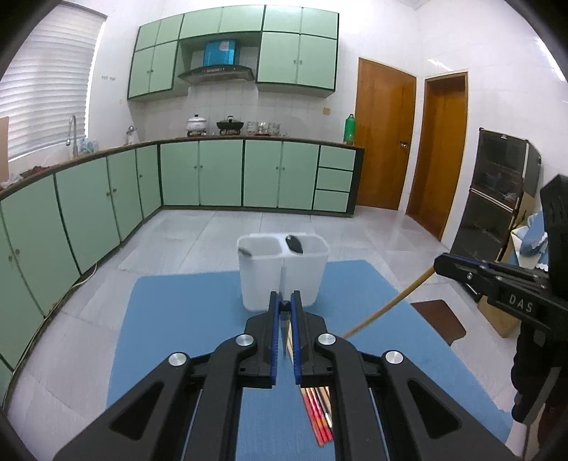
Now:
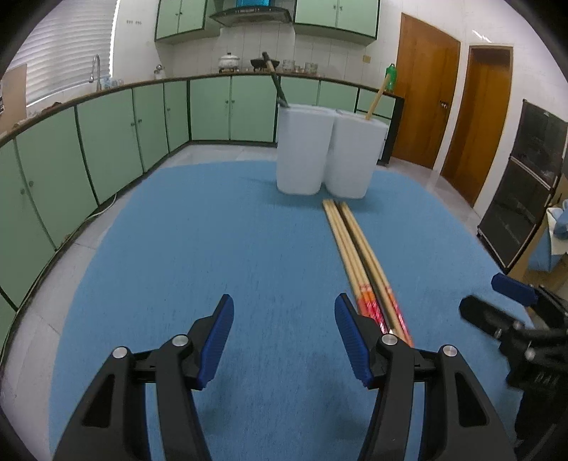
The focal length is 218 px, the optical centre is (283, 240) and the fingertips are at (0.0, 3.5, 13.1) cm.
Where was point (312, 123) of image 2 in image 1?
[266, 263]
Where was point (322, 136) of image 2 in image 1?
[274, 270]
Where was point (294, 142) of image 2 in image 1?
[254, 276]
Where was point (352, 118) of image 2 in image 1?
[298, 256]
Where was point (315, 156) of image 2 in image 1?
[270, 284]
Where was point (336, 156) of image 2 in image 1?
[288, 277]
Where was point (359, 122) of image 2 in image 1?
[303, 257]
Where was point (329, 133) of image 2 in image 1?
[280, 268]
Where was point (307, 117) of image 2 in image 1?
[262, 261]
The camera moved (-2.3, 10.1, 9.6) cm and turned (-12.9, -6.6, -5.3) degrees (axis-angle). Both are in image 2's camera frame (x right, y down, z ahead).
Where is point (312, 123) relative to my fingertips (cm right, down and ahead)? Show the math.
Same point in image 1: (266, 263)
Lens distortion: too large to triangulate
Depth by eye ≈ 23.3 cm
Right of the camera ≈ 3.5 cm
Down from the camera ≈ -14.1 cm
Offset = (right, down, depth) - fingertips = (3.5, -14.1, 23.3) - (0.0, 3.5, 13.1) = (3.5, -17.6, 10.2) cm
Between the fingers? no
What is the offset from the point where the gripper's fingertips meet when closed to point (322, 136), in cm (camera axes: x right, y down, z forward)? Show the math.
Same point in image 1: (274, 270)
Lens distortion: too large to triangulate
Depth by eye ≈ 24.7 cm
Right of the camera ≈ 4.9 cm
Down from the camera ≈ -13.0 cm
Offset = (right, down, depth) - fingertips = (4.9, -13.0, 24.7) - (0.0, 3.5, 13.1) = (4.9, -16.5, 11.6) cm
Between the fingers? no
